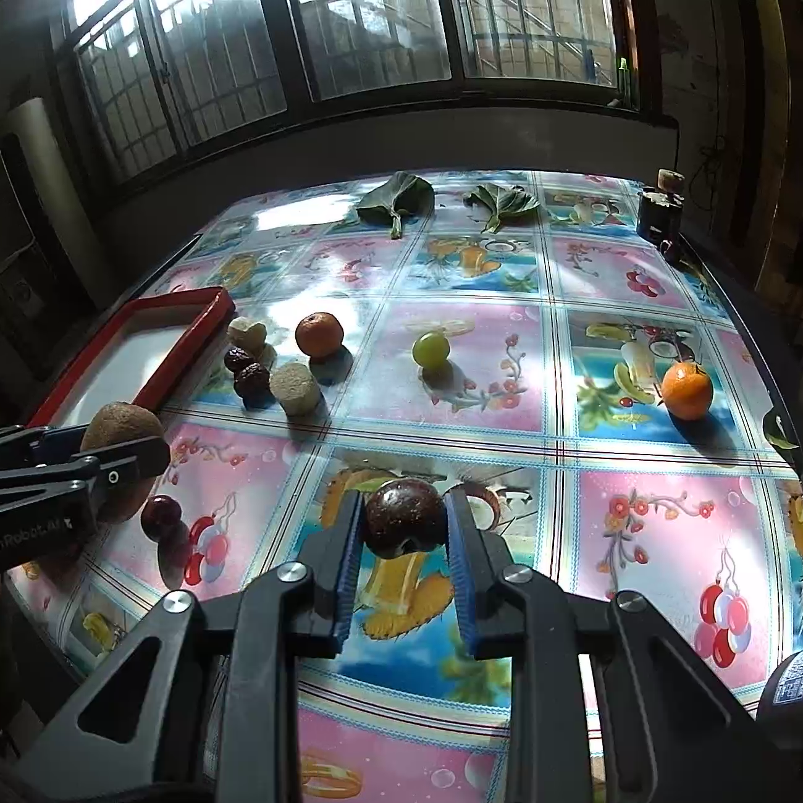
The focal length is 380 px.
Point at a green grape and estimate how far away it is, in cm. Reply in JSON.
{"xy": [431, 349], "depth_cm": 24.9}
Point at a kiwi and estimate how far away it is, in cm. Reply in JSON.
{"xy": [119, 422], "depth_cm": 14.5}
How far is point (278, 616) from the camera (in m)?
0.06
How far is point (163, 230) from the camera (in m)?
1.42
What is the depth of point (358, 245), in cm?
41.9
